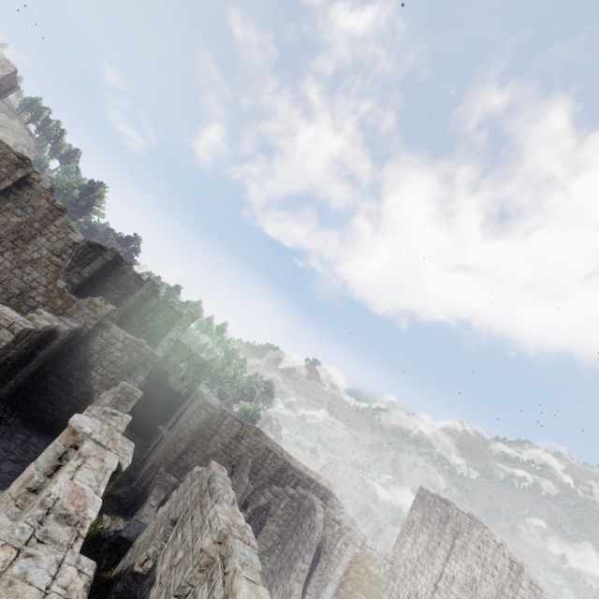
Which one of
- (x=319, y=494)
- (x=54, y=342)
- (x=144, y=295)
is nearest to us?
(x=54, y=342)

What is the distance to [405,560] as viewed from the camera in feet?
79.6

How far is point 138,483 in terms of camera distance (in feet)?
62.7

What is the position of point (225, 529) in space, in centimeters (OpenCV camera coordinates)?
(-192, 593, 773)

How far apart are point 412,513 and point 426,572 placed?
4091 millimetres

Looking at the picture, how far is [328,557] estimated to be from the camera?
22.5m

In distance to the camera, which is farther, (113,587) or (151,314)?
(151,314)

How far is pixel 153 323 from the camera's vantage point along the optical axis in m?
29.9

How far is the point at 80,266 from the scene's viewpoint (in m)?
27.9

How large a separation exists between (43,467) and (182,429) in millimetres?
18586

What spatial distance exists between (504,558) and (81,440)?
85.5 feet

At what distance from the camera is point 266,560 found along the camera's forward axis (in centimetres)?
2106

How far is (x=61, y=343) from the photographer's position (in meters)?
17.7

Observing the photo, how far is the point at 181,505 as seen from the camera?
40.5ft

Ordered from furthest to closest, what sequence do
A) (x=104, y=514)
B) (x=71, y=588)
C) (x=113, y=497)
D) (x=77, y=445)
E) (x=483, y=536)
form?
(x=483, y=536), (x=113, y=497), (x=104, y=514), (x=77, y=445), (x=71, y=588)

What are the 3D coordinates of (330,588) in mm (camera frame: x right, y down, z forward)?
(2275, 20953, 21734)

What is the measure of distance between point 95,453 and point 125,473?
21.3m

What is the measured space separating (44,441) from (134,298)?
14.3m

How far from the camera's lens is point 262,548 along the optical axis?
21094 millimetres

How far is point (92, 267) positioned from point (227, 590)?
2874cm

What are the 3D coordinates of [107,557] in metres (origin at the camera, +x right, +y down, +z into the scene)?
(-8.66, 11.62, 13.49)

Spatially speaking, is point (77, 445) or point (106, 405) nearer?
point (77, 445)

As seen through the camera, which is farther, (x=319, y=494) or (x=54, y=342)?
(x=319, y=494)
